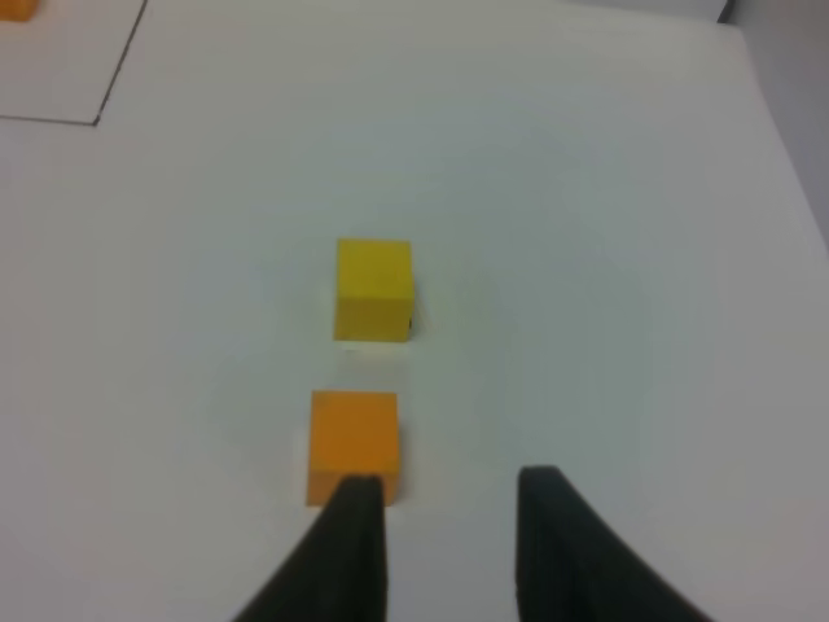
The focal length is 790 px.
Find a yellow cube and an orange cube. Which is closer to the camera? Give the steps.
Yellow cube: pixel (376, 281), depth ~ 40.7 cm
Orange cube: pixel (355, 439), depth ~ 35.4 cm
Comparison: 35.4 < 40.7
Answer: orange cube
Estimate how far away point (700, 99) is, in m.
0.63
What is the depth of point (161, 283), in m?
0.43
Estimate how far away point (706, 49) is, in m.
0.68
